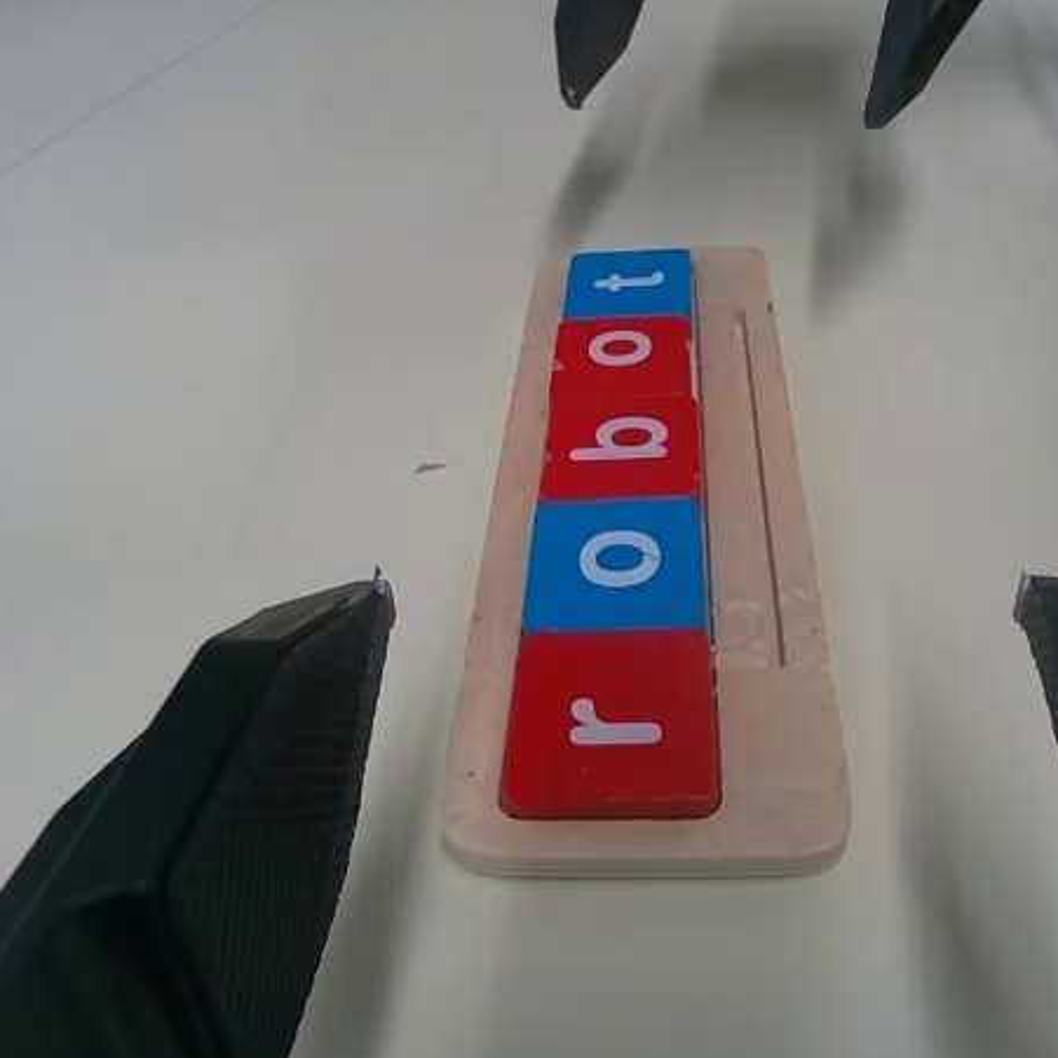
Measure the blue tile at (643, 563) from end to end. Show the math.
Actual size ≈ 2.7 cm
Edge pixels: (532, 566), (705, 562)
Size in the image = √((705 − 532)² + (566 − 562)²) = 173 px
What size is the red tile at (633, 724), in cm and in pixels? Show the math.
Actual size ≈ 2.8 cm
Edge pixels: (510, 724), (716, 724)
Size in the image = 716 − 510 = 206 px
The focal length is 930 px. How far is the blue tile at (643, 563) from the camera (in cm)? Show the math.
Distance = focal length × actual size ÷ size in the image = 930 × 2.7 ÷ 173 = 14.5 cm
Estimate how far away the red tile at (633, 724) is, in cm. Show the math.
Distance = focal length × actual size ÷ size in the image = 930 × 2.8 ÷ 206 = 12.6 cm
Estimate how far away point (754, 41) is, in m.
0.343
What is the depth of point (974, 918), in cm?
12.3
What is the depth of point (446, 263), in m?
0.240
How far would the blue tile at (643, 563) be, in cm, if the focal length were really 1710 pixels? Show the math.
Distance = focal length × actual size ÷ size in the image = 1710 × 2.7 ÷ 173 = 26.7 cm
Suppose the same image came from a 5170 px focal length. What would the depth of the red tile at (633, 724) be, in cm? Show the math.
Distance = focal length × actual size ÷ size in the image = 5170 × 2.8 ÷ 206 = 70.3 cm
